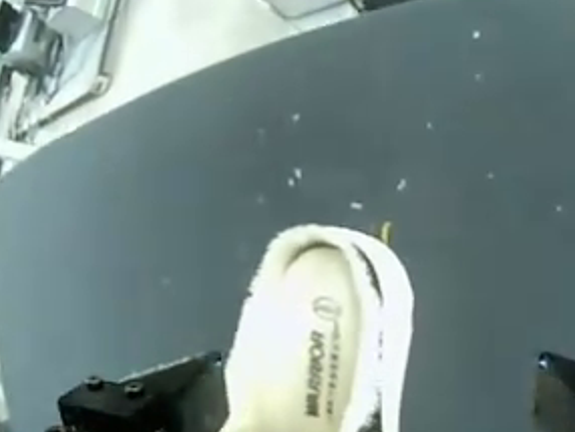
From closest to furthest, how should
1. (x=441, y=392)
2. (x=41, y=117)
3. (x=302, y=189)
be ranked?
(x=441, y=392), (x=302, y=189), (x=41, y=117)

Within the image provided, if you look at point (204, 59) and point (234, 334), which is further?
point (204, 59)

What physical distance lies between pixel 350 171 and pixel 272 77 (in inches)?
3.72

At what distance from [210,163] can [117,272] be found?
0.135m

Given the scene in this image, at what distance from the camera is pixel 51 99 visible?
1.817 m

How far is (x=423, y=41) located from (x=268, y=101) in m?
0.111

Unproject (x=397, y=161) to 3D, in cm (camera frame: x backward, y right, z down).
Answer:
(-23.4, 6.1, -3.1)

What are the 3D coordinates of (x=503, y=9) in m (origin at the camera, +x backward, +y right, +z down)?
(-0.210, 0.124, -0.127)

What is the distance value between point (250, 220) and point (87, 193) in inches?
8.25

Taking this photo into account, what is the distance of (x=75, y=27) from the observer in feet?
5.338

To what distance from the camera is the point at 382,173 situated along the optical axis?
237 mm

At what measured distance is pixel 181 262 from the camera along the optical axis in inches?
12.20

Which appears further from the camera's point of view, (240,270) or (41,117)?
(41,117)

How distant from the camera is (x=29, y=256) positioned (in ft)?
1.500

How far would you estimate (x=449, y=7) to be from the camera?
0.227 meters

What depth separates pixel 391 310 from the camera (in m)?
0.196

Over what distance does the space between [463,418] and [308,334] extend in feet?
0.320

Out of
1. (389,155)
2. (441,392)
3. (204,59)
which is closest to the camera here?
(441,392)

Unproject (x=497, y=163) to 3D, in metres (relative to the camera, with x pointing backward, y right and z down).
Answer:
(-0.205, 0.110, -0.028)

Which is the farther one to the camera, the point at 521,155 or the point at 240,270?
the point at 240,270

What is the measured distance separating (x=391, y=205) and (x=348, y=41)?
0.374 ft

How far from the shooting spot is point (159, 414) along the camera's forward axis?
0.257 feet

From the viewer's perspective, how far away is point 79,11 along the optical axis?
1.522m
